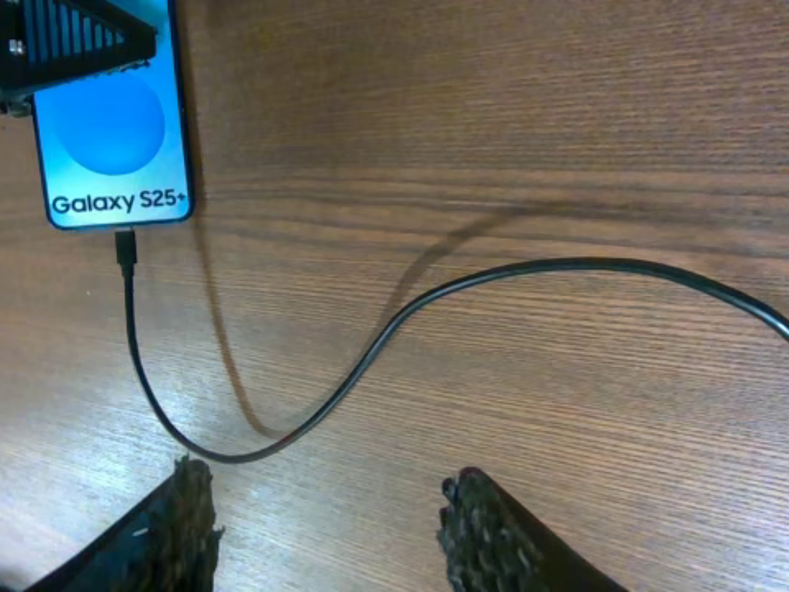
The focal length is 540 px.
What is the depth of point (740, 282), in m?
0.18
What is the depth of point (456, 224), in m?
0.23
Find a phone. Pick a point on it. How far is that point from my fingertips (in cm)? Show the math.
Where the fingertips would meet: at (335, 490), depth ≈ 9.5 cm
Phone: at (109, 115), depth ≈ 28.4 cm
Ahead = object depth − fingertip depth = 28.4 − 9.5 = 18.9 cm
Right of the fingertips ≈ -12.2 cm
Down from the fingertips ≈ -13.0 cm
Total distance = √(ahead² + right² + down²) = √(18.9² + (-12.2)² + (-13.0)²) = 26.0 cm
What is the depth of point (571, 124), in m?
0.20
